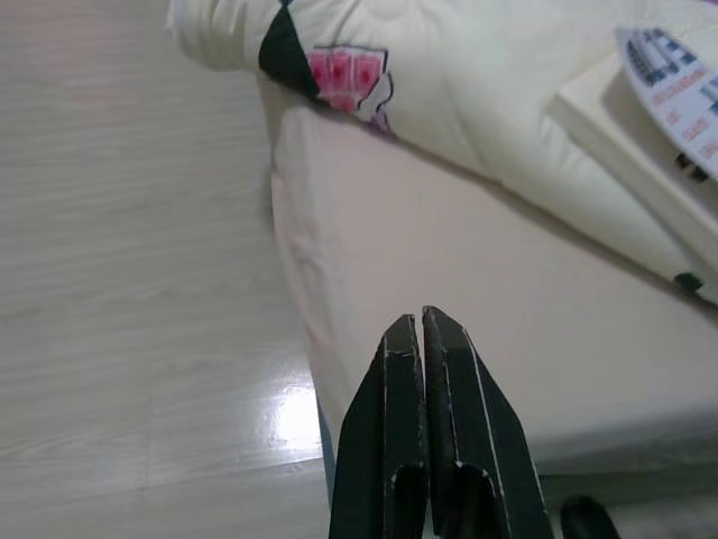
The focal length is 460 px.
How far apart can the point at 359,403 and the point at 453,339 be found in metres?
0.023

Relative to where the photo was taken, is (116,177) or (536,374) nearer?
(536,374)

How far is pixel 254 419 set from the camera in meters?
0.731

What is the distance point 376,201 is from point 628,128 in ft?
0.627

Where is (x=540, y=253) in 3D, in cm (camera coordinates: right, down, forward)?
(13.8, -1.3, 36.2)

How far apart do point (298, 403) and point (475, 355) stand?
69.5 centimetres

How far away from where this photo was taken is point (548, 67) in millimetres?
336

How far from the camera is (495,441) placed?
71 millimetres

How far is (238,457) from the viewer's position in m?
0.701

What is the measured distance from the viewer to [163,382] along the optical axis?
2.537 feet

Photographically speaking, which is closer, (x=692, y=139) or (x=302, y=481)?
(x=692, y=139)

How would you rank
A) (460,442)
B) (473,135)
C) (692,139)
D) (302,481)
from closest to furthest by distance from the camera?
(460,442) < (692,139) < (473,135) < (302,481)

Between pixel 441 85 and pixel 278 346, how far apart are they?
553 millimetres

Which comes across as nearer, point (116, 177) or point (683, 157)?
point (683, 157)

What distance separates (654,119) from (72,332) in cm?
90.4

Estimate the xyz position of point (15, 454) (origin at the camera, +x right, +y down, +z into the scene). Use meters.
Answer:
(-0.568, 0.297, 0.732)

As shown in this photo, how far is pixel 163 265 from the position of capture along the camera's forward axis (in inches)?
33.34

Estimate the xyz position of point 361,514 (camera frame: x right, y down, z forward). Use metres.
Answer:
(-0.001, 0.034, 0.064)

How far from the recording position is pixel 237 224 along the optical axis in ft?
2.871

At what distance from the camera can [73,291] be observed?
83.2 cm

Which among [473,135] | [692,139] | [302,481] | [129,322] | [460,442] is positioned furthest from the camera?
[129,322]

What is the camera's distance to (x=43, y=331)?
811mm

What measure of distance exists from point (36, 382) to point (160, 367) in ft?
0.720
